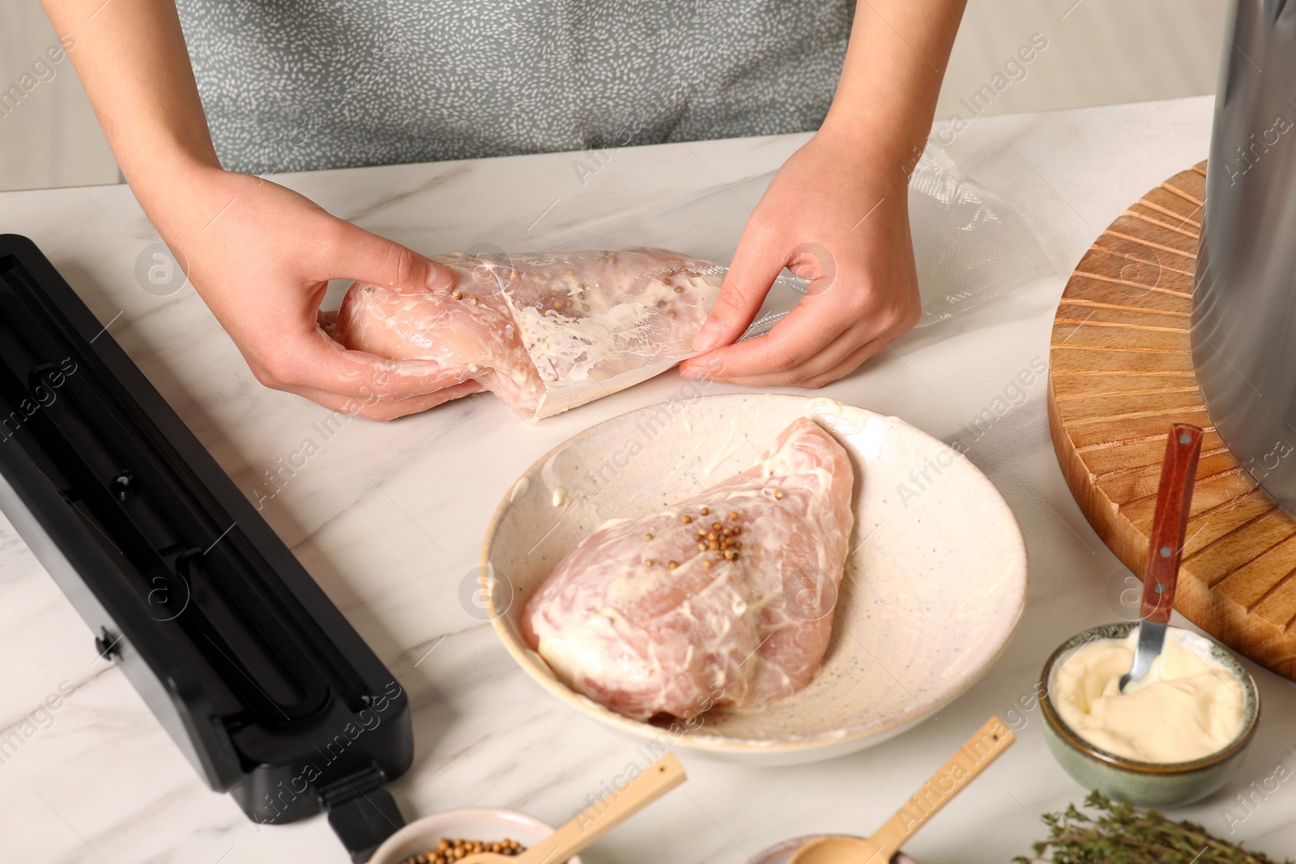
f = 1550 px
Q1. Can I get the width of the raw meat in bowl near (705,589)?
A: 0.154 m B: 0.090 m
A1. B

Q2. Before I pick it up, is the bowl of white sauce near (1148,715) wider than 0.04 m?
A: No B: Yes
A2. B

Q3. Identify the one closer to the camera: the raw meat in bowl near (705,589) or the clear plastic vacuum bag near (656,291).
A: the clear plastic vacuum bag B: the raw meat in bowl
A3. B

